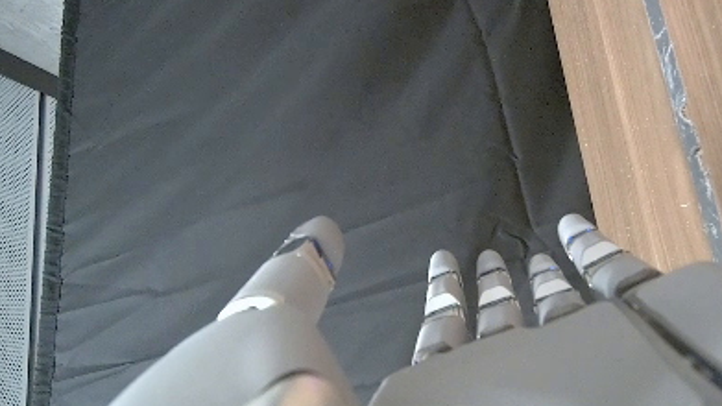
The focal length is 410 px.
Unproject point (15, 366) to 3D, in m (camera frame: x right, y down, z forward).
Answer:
(-0.947, 0.430, 1.343)

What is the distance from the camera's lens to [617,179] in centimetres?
34.2

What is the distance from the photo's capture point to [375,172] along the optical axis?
58.4 centimetres

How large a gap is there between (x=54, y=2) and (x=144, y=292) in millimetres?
1020

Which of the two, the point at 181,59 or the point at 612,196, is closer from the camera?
the point at 612,196

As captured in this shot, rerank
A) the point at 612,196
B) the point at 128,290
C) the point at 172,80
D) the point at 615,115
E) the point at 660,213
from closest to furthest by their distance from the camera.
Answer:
1. the point at 660,213
2. the point at 615,115
3. the point at 612,196
4. the point at 128,290
5. the point at 172,80

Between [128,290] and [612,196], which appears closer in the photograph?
[612,196]

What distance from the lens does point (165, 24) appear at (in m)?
0.832

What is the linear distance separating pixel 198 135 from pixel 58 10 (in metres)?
0.928

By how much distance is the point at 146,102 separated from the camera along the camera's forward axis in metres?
0.799

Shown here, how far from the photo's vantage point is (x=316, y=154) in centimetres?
63.2

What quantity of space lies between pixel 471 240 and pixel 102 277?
58.7cm

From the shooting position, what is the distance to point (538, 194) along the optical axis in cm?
48.6

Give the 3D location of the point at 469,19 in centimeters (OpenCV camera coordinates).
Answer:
(16.0, -24.3, 58.7)

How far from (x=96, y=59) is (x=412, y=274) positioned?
719mm

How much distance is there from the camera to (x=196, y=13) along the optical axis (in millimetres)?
808

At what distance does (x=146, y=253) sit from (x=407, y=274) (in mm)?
424

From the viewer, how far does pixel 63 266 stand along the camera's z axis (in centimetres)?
76.9

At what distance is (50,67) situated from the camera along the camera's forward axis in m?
1.591

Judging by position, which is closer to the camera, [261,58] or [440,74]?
[440,74]

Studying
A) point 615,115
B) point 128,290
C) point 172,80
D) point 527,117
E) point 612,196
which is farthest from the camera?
point 172,80

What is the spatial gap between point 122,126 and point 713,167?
854 millimetres

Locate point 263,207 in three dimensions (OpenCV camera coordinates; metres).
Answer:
(-0.137, 0.008, 0.645)
